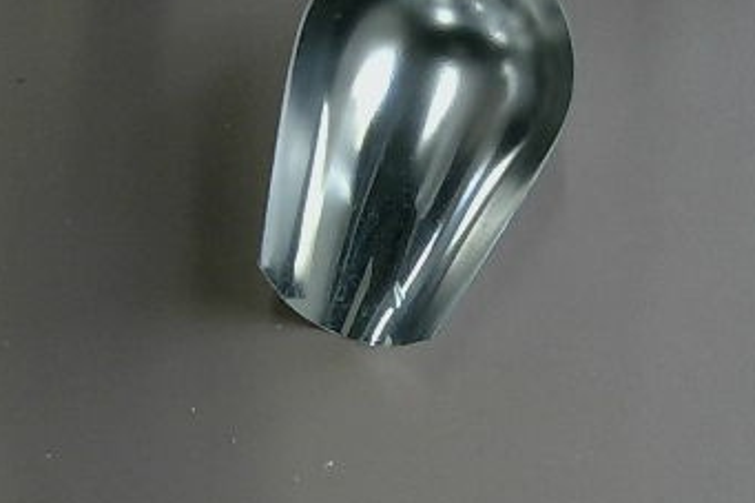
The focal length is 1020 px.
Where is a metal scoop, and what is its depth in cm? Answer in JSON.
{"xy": [417, 136], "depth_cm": 36.5}
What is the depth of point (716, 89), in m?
0.397
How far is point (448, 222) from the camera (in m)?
0.365
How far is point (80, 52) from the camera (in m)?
0.383
